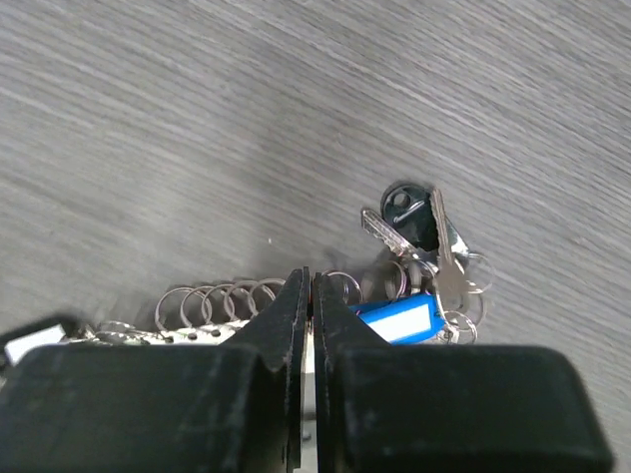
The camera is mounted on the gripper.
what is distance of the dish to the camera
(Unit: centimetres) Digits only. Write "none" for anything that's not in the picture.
none
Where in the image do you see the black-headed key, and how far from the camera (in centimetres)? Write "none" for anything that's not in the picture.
[408, 219], 16.9 centimeters
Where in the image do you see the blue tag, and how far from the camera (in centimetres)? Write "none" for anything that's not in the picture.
[396, 318], 16.7 centimeters
